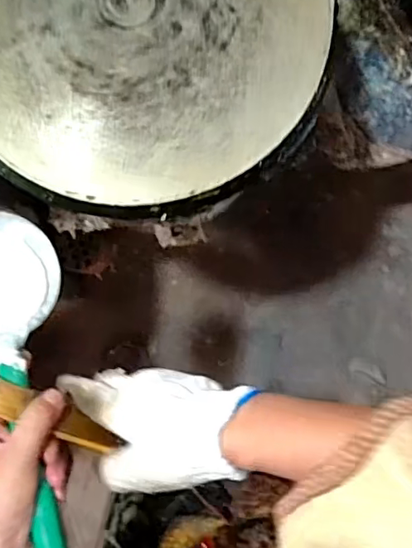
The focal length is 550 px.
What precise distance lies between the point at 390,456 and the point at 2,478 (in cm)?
26.3

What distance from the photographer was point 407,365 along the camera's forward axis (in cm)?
134.6

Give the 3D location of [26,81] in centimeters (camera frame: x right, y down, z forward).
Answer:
(-17.0, -18.2, 49.7)

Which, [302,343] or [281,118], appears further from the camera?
[302,343]

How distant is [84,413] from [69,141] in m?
0.24

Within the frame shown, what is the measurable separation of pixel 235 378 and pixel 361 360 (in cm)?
30.5

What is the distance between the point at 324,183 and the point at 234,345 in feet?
1.47

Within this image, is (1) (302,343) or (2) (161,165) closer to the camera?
(2) (161,165)

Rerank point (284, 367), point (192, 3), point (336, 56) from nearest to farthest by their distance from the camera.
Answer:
1. point (192, 3)
2. point (336, 56)
3. point (284, 367)

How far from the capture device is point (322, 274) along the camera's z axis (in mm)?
1350

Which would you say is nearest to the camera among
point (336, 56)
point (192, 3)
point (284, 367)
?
point (192, 3)

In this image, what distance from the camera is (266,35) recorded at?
0.50 meters

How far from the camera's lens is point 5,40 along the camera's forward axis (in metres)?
0.49

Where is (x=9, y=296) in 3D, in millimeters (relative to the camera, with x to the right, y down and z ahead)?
(-173, 20, 480)

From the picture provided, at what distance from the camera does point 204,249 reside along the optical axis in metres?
1.31

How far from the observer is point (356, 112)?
877 mm

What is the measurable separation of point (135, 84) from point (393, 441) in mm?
381

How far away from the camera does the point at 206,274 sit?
1321 millimetres

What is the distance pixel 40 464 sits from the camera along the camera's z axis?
0.41 metres

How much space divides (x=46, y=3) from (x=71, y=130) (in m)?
0.12

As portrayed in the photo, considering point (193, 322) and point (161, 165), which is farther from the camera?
point (193, 322)

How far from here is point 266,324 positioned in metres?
1.33

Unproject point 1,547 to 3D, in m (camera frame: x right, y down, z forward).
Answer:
(-0.135, 0.179, 0.376)
